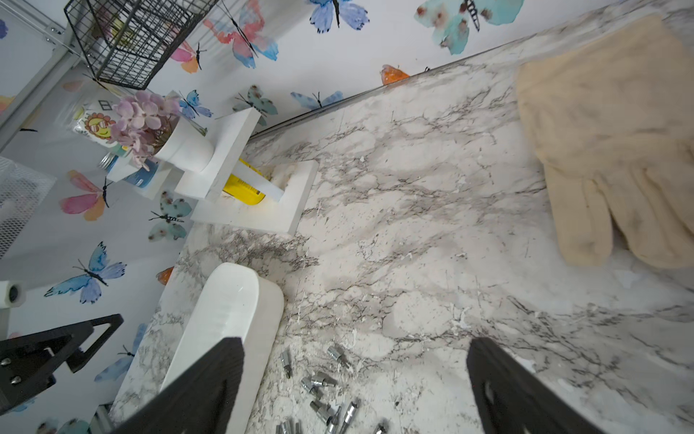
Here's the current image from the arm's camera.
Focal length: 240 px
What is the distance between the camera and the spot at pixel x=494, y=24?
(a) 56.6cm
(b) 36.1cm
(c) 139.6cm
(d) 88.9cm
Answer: b
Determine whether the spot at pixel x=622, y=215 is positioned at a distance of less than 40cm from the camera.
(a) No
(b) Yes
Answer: b
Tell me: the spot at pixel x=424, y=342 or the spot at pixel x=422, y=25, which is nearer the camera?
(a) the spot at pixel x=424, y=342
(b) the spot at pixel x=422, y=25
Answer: a
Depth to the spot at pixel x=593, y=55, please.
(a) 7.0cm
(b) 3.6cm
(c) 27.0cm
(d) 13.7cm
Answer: c
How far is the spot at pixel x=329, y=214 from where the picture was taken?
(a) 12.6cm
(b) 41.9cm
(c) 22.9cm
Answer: b
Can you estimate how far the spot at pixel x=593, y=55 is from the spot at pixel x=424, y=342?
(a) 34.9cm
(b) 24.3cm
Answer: a
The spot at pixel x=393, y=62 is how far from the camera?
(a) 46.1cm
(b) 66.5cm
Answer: a
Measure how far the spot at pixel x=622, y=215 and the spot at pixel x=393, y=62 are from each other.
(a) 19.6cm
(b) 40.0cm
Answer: b
